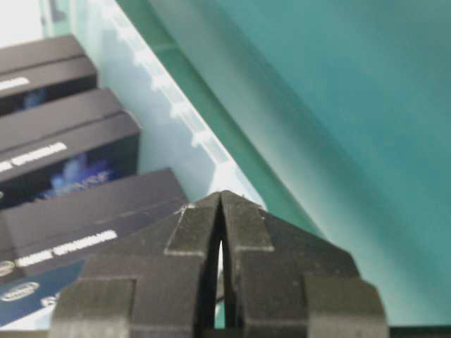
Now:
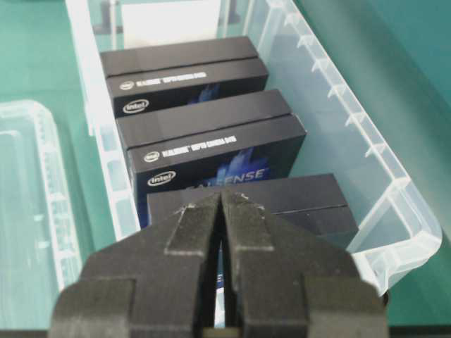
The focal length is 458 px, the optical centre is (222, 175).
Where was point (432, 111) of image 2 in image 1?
[273, 88]
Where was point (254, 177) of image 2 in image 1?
[98, 181]
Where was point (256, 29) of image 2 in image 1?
[81, 26]
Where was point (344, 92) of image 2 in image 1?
[166, 83]
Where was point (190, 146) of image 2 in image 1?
[13, 161]
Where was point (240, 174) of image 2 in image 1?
[80, 181]
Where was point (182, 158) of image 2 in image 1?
[6, 175]
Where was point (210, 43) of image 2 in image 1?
[30, 46]
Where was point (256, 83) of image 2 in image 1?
[85, 83]
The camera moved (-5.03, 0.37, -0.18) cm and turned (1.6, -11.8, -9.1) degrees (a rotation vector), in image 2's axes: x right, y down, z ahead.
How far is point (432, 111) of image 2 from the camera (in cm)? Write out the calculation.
Match in image 1: (273, 88)
Lens distortion: small
Without the rotation = (273, 88) rotated by (-1.6, 11.8, 9.1) degrees = (384, 115)
Shift in x = 384 - 432 = -48 px
Pixels from centre = 384 - 222 = 162 px
Depth = (focal length · move right - pixels from centre · move ahead) / shift = (458 · (-5.03) - 162 · (-0.18)) / (-48) = (-2303.74 - (-29.16)) / (-48) = -2274.58 / (-48) = 47.4 cm
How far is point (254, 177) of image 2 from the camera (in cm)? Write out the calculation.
Match in image 1: (98, 181)
Lens distortion: small
Without the rotation = (98, 181) rotated by (-1.6, 11.8, 9.1) degrees = (194, 182)
Shift in x = 194 - 254 = -60 px
Pixels from centre = 194 - 222 = -28 px
Depth = (focal length · move right - pixels from centre · move ahead) / shift = (458 · (-5.03) - (-28) · (-0.18)) / (-60) = (-2303.74 - 5.04) / (-60) = -2308.78 / (-60) = 38.5 cm
